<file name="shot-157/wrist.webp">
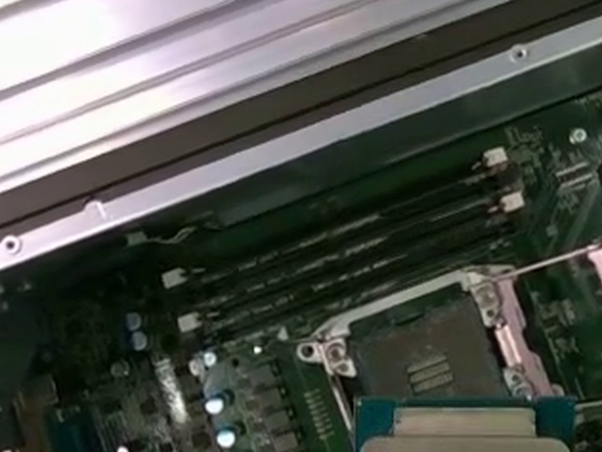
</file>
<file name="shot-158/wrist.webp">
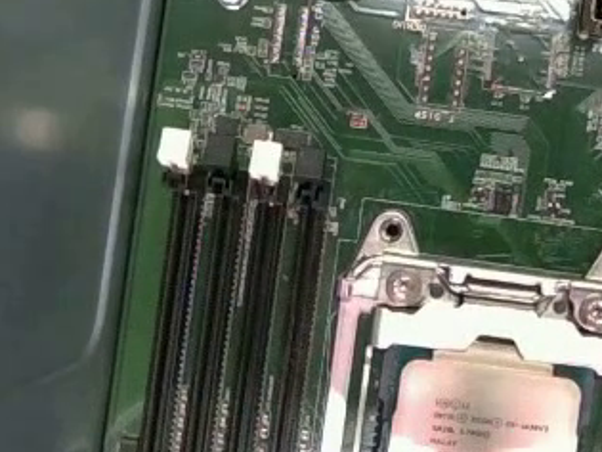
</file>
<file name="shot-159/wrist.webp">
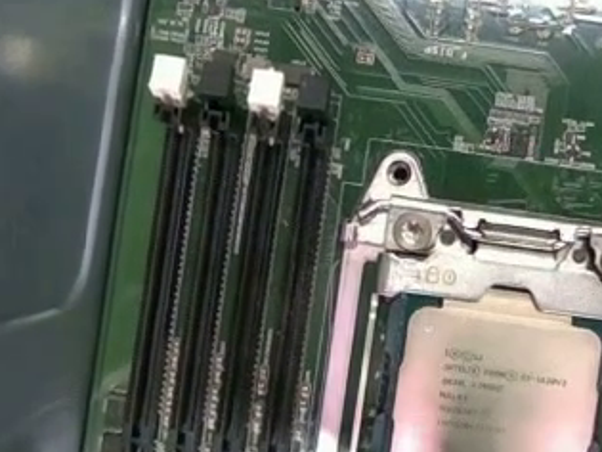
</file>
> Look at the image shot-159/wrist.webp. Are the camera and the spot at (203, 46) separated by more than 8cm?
yes
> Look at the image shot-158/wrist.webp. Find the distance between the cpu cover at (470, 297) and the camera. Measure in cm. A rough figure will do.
18
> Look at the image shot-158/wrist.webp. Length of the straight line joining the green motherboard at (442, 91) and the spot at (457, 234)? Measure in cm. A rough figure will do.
4
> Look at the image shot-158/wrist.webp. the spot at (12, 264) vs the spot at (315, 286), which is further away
spot at (315, 286)
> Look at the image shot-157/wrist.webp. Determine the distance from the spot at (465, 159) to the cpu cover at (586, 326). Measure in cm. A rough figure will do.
9
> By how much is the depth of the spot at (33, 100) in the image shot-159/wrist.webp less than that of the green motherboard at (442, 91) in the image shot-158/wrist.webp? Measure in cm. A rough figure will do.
4
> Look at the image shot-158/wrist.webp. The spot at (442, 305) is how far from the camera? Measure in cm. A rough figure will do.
18
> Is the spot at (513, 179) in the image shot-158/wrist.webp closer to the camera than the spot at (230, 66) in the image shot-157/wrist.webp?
yes
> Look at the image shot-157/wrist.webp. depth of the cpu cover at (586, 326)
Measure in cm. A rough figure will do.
32
